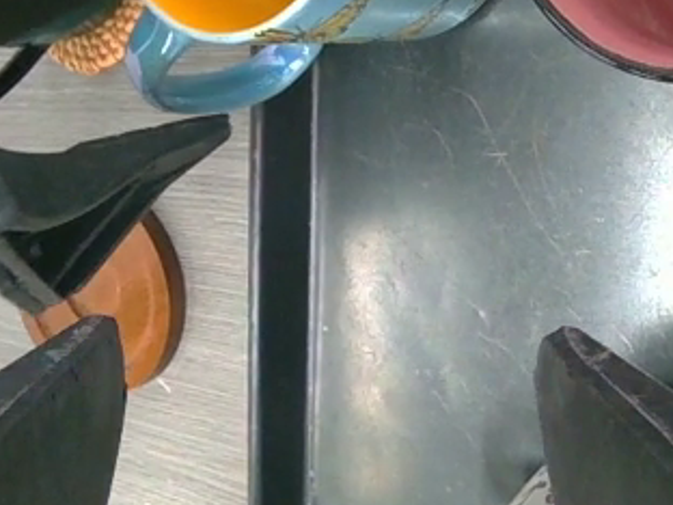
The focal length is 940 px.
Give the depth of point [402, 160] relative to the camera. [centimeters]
36.6 centimeters
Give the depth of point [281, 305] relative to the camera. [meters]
0.397 meters
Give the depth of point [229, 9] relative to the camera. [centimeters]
27.1 centimeters
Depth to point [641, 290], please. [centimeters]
32.6 centimeters
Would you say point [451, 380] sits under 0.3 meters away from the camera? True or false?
false
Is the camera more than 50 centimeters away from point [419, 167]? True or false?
false
